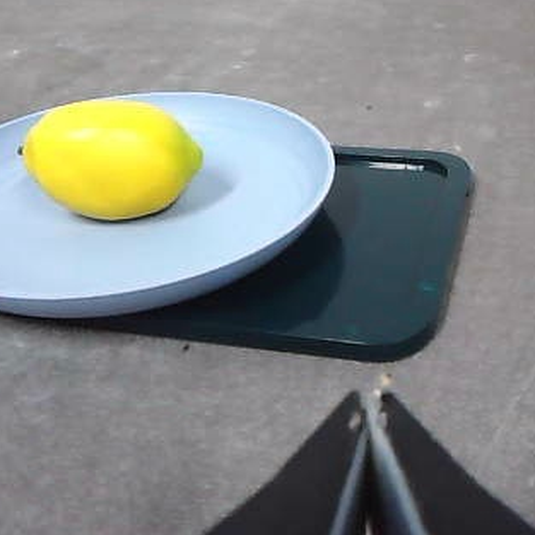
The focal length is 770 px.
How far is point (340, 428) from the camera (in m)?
0.11
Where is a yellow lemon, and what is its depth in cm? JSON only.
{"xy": [106, 158], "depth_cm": 34.1}
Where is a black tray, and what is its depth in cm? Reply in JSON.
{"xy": [358, 291], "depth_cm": 33.0}
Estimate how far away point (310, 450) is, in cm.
10.5
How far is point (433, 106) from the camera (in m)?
0.49
